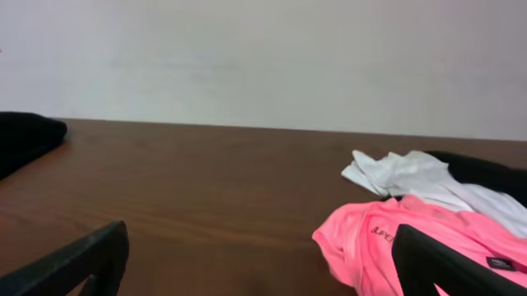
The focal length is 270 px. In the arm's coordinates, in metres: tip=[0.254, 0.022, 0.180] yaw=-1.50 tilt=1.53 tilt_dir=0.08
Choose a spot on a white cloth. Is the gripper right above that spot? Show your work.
White cloth: at (412, 173)
Going straight down, the gripper lands: below the image
Error right in the image ≈ 0.220 m
Error up in the image ≈ 0.273 m
Image right, in the arm's axes = (cos(yaw), sin(yaw)) = (cos(-1.50), sin(-1.50)) = (0.071, -0.997)
Image up, in the arm's axes = (-sin(yaw), cos(yaw)) = (0.997, 0.071)
Move = error right · image right + error up · image up = 0.220 · (0.071, -0.997) + 0.273 · (0.997, 0.071) = (0.288, -0.200) m
Goal = tip + move = (0.254, 0.022) + (0.288, -0.200) = (0.542, -0.178) m
Distance to move = √(0.288² + (-0.200)²) = 0.351 m
Lined up (within 0.02 m)? 0.351 ≥ 0.02, so no
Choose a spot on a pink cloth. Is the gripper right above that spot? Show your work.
Pink cloth: at (354, 235)
Going straight down, the gripper lands: below the image
Error right in the image ≈ 0.095 m
Error up in the image ≈ 0.151 m
Image right, in the arm's axes = (cos(yaw), sin(yaw)) = (cos(-1.50), sin(-1.50)) = (0.071, -0.997)
Image up, in the arm's axes = (-sin(yaw), cos(yaw)) = (0.997, 0.071)
Move = error right · image right + error up · image up = 0.095 · (0.071, -0.997) + 0.151 · (0.997, 0.071) = (0.157, -0.084) m
Goal = tip + move = (0.254, 0.022) + (0.157, -0.084) = (0.411, -0.062) m
Distance to move = √(0.157² + (-0.084)²) = 0.178 m
Lined up (within 0.02 m)? 0.178 ≥ 0.02, so no
